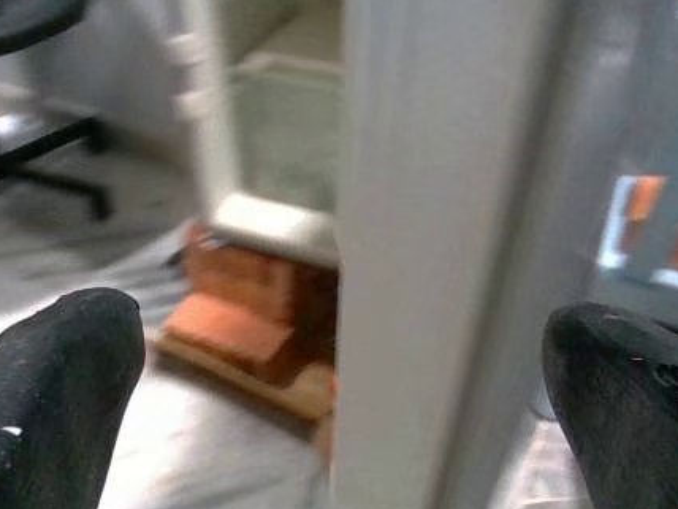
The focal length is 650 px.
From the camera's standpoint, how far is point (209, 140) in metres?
0.93

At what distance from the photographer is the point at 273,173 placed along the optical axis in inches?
39.51

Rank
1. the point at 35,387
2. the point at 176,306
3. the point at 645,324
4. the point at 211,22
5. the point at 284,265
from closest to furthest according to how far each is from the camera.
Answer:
1. the point at 35,387
2. the point at 645,324
3. the point at 211,22
4. the point at 284,265
5. the point at 176,306

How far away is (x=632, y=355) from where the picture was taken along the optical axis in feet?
0.26

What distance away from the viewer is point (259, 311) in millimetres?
1074

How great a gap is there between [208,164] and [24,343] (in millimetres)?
891

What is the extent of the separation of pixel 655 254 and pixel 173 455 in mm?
715

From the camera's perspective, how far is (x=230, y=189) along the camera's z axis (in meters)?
1.01

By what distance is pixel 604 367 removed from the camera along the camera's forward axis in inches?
3.31

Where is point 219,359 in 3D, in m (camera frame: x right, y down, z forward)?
(-0.196, 0.172, 1.040)

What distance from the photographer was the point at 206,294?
3.644 ft

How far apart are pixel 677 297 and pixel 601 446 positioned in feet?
2.78

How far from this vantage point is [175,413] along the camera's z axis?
99.0cm

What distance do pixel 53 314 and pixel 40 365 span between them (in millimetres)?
15

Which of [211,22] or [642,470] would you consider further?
[211,22]

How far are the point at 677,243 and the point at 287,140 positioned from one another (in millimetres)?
535

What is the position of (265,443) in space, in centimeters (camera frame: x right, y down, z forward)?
(-11.1, 28.5, 95.3)

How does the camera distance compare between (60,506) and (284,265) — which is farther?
(284,265)

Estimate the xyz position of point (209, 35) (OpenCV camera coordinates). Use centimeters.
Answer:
(-17.3, -29.2, 86.3)

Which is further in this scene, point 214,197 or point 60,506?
point 214,197

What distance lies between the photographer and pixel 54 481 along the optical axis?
6.6 centimetres

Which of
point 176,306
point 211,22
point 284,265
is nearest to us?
point 211,22

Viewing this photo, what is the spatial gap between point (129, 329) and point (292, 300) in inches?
37.22
